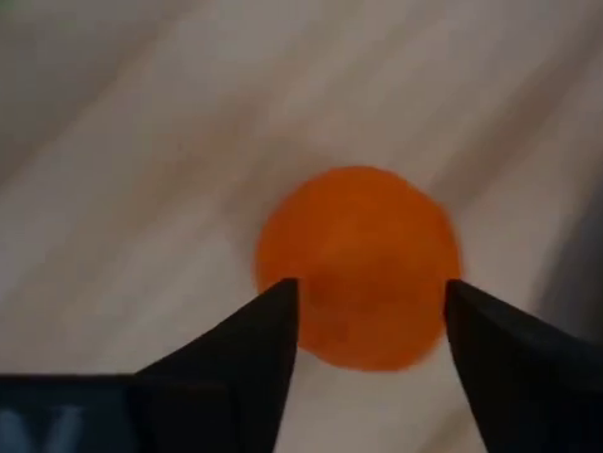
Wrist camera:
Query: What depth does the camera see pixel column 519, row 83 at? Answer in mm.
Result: 182 mm
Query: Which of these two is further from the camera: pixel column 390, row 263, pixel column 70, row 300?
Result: pixel column 70, row 300
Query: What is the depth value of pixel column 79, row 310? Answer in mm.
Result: 150 mm
